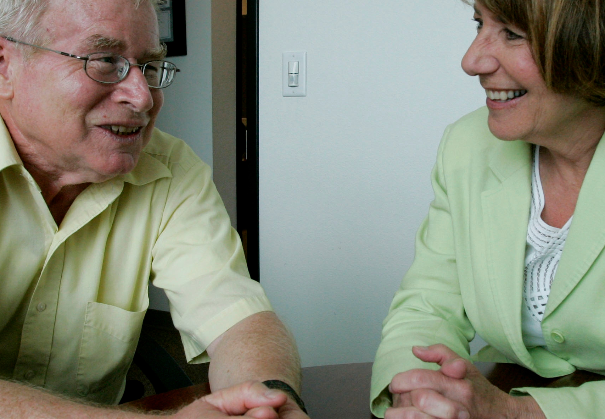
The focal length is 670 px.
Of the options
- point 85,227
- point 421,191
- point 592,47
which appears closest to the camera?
point 592,47

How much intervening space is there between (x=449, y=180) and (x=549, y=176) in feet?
0.62

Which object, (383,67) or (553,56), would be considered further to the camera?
(383,67)

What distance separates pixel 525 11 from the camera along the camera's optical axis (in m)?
1.09

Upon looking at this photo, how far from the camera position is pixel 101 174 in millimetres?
1222

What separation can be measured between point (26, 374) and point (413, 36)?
61.5 inches

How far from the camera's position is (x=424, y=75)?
7.19 feet

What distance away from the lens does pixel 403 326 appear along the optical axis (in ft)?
3.90

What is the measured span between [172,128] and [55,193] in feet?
9.76

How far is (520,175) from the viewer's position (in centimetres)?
125

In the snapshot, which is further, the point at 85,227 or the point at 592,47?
the point at 85,227

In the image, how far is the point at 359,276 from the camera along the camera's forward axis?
2.37 metres

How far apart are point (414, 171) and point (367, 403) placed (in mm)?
1311

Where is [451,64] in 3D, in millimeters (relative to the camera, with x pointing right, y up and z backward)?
(480, 466, -2148)

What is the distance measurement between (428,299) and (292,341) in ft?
0.90

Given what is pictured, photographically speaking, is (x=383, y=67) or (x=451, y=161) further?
(x=383, y=67)

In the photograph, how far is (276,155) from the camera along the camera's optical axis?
2.45m

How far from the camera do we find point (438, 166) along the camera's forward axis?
1.35m

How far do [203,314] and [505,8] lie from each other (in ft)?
2.48

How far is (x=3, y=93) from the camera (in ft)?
3.99

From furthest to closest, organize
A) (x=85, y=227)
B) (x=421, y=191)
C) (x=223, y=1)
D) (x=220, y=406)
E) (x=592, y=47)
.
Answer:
(x=223, y=1), (x=421, y=191), (x=85, y=227), (x=592, y=47), (x=220, y=406)

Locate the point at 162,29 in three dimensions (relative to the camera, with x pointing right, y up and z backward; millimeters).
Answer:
(-883, 1134, -4226)

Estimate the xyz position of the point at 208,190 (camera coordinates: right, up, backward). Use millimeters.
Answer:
(-199, 41, -1421)
